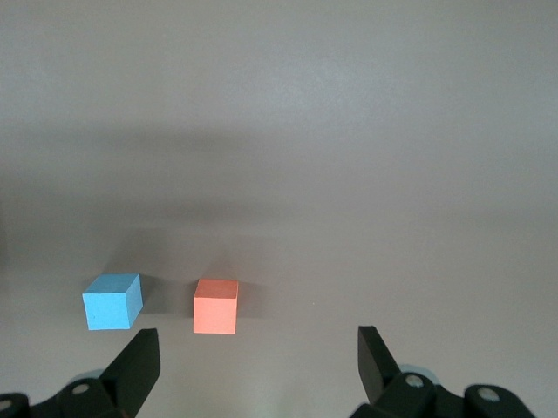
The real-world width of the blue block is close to 8.0cm.
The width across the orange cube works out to 6.2cm.
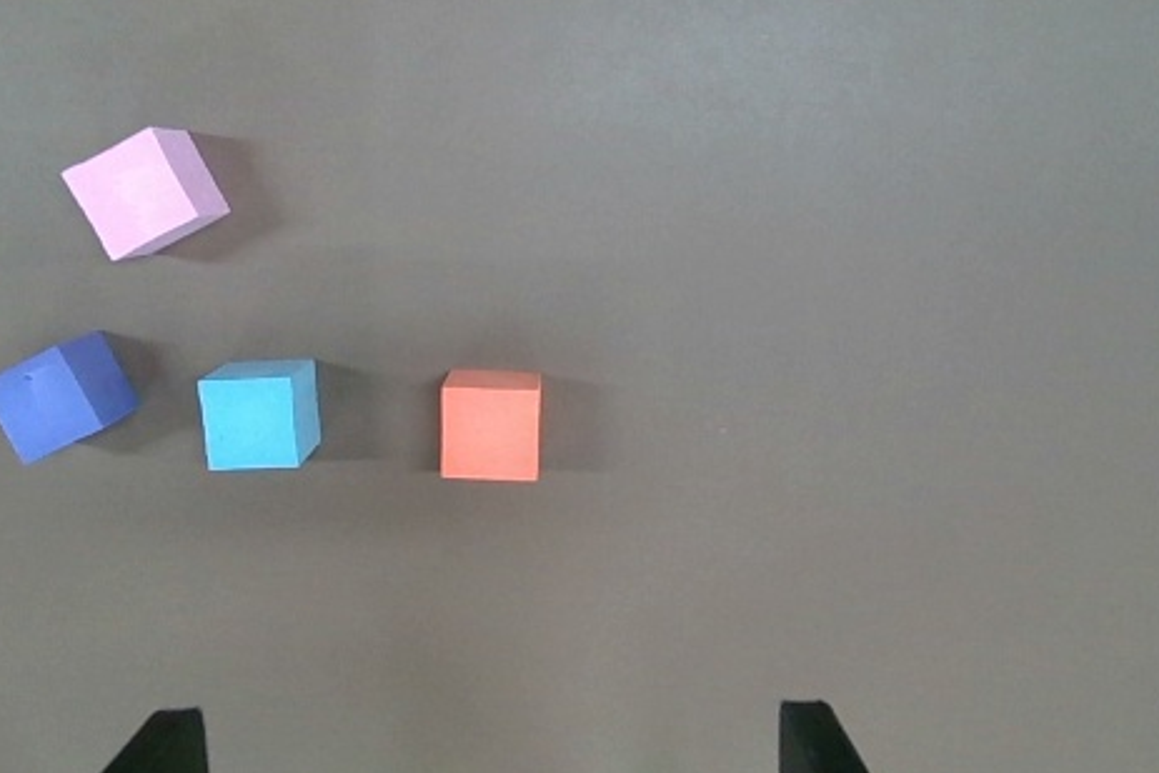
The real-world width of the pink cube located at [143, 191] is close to 7.8cm.
